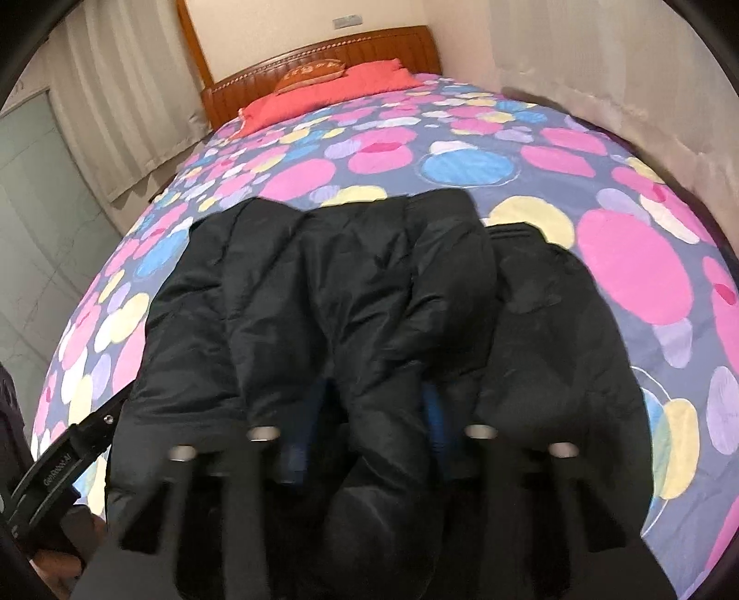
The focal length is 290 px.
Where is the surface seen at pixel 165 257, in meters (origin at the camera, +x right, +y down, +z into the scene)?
(-0.392, -0.099, 0.421)

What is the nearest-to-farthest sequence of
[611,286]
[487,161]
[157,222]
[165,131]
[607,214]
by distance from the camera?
1. [611,286]
2. [607,214]
3. [487,161]
4. [157,222]
5. [165,131]

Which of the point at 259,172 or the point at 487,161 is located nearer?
the point at 487,161

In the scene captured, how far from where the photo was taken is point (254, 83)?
1.18 m

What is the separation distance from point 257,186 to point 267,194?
3.25 inches

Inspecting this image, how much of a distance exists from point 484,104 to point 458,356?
0.85 meters

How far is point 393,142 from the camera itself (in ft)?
1.60

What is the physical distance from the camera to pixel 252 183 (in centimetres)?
53.1

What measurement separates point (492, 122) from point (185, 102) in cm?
181.6

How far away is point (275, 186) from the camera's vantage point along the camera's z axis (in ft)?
1.57

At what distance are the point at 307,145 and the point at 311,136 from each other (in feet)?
0.26

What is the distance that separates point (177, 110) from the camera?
1.14 meters

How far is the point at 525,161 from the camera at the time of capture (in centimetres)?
35.6

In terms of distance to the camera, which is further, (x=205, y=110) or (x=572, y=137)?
(x=205, y=110)

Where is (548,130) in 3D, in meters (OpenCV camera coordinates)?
(0.381, -0.391, 0.436)

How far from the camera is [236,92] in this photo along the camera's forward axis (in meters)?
1.19

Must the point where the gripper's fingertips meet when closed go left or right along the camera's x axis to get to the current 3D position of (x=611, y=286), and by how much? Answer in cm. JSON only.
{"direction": "right", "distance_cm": 22.2}

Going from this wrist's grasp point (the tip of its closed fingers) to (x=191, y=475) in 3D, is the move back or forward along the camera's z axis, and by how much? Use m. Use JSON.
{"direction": "back", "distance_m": 0.082}

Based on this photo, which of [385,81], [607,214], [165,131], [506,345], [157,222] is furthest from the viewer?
[165,131]

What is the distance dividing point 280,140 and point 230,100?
1.05m

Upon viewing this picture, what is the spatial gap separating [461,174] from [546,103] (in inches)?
21.53

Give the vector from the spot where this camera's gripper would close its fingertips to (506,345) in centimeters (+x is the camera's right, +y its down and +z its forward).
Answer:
(7.2, -1.7, 1.4)

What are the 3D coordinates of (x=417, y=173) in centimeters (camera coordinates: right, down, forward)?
(6.5, -20.6, 38.8)

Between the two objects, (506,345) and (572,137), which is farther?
(572,137)

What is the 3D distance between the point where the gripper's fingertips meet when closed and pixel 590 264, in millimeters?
244

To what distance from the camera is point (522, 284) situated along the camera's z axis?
6.45 inches

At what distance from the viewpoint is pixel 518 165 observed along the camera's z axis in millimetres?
350
